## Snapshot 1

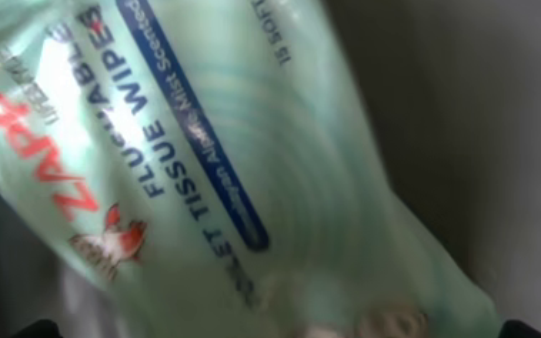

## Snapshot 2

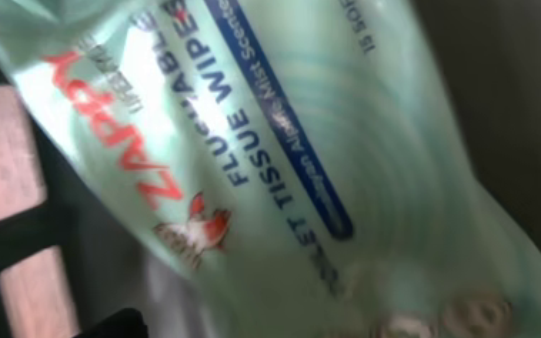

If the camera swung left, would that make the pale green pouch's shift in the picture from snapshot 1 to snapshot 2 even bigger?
yes

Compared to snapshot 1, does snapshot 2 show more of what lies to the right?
no

